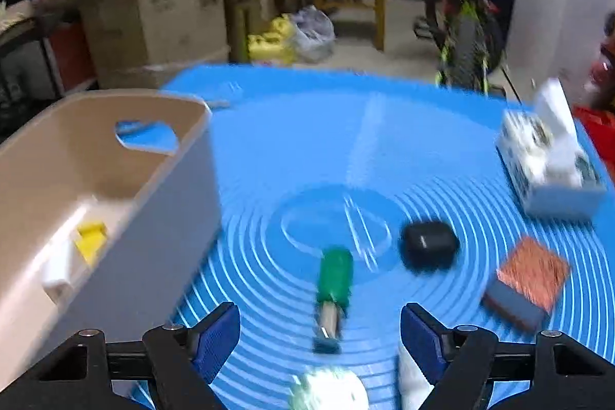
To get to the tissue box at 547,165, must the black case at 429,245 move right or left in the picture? right
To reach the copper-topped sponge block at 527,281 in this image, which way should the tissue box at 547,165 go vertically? down
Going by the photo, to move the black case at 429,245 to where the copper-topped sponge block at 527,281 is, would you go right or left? right
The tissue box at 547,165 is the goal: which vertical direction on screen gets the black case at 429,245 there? up
